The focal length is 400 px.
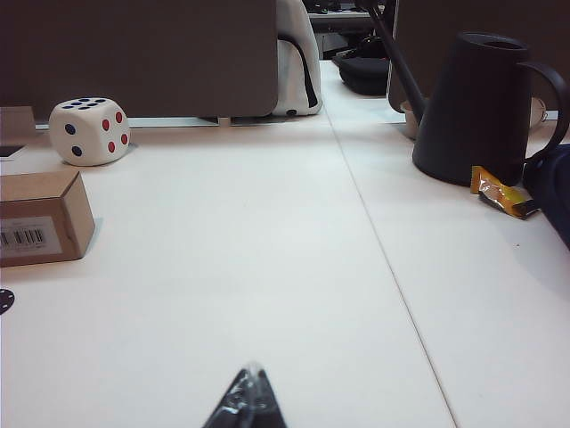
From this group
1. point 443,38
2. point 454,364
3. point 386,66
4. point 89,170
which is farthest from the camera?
point 386,66

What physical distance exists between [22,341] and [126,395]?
0.103m

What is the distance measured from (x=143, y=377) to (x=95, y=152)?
40.6 cm

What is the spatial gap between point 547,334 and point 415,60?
51.5 centimetres

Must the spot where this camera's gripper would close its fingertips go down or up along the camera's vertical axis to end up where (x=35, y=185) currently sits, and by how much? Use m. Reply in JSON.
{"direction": "up", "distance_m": 0.063}

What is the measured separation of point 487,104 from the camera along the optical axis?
0.491 metres

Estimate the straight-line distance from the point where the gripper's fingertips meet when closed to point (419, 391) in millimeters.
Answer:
209

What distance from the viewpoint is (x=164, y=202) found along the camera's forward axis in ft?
1.624

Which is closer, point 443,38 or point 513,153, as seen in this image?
point 513,153

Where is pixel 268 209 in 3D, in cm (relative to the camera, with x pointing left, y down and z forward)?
(2.6, -0.4, 48.1)

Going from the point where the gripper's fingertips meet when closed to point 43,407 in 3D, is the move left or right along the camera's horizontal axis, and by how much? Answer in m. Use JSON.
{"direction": "left", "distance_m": 0.146}

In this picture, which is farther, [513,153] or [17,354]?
[513,153]

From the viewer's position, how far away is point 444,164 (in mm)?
540

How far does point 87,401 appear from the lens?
0.258 m

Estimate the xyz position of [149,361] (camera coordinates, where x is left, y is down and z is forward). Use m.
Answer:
(0.099, 0.105, 0.286)

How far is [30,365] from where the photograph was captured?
0.283 metres

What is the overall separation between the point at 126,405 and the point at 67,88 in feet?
2.077

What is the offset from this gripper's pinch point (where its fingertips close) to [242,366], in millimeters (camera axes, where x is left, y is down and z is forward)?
(24, 70, 188)

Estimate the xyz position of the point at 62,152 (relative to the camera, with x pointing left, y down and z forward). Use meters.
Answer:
(0.329, -0.088, 0.589)

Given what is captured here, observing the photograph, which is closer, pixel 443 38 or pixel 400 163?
pixel 400 163

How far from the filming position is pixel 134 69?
2.292 ft

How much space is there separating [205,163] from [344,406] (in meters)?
0.430

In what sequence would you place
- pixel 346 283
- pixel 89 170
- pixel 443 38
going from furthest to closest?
pixel 443 38 → pixel 89 170 → pixel 346 283

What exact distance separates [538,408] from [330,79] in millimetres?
1010

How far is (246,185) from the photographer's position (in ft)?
1.766

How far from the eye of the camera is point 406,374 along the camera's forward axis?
277 millimetres

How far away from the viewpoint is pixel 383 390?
10.47 inches
